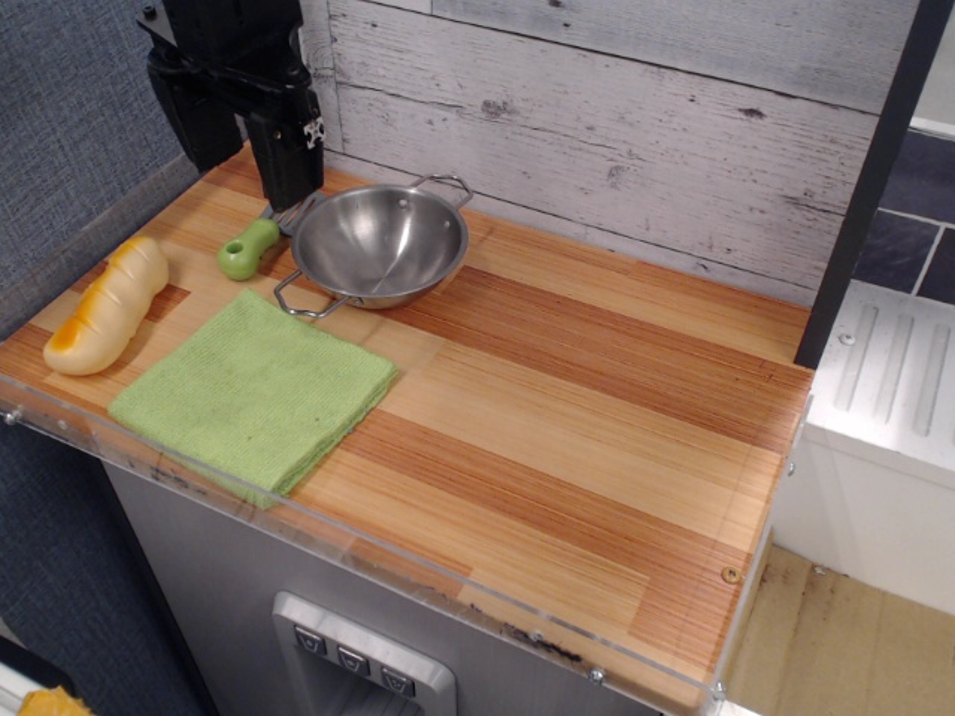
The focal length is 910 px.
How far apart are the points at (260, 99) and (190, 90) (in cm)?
4.6
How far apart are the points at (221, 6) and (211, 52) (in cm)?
1.8
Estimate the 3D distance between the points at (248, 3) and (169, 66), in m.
0.06
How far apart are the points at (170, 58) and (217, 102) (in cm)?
2.8
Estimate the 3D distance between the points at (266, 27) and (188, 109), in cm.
6.1
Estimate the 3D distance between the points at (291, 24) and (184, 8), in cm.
4.6
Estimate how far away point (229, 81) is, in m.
0.39
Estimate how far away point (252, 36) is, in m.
0.36
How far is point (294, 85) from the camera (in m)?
0.34
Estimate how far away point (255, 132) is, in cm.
36.4
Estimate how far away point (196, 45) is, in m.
0.36
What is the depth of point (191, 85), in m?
0.40
